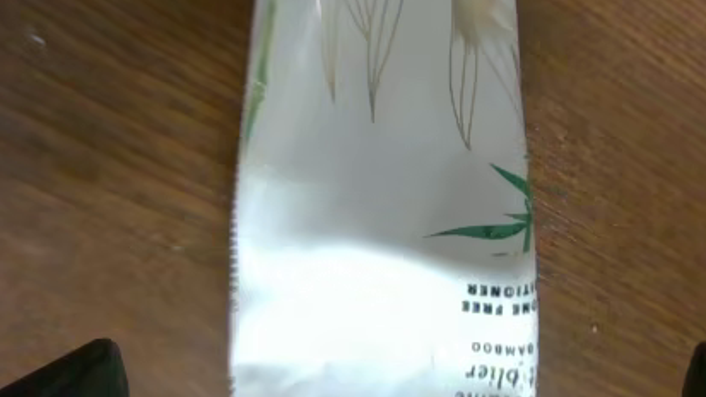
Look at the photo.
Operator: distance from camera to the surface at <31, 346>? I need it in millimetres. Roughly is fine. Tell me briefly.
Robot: It's roughly 139 mm from the lens.
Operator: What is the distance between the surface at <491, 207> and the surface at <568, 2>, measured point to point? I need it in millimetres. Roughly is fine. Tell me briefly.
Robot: Roughly 77 mm.
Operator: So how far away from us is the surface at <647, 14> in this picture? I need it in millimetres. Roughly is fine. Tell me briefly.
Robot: 148 mm.
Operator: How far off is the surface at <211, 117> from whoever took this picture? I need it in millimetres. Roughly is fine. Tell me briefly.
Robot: It's about 137 mm away.
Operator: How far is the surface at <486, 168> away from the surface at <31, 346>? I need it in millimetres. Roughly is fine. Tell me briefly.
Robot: ~114 mm
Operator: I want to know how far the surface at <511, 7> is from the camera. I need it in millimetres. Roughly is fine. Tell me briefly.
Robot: 99 mm or so.
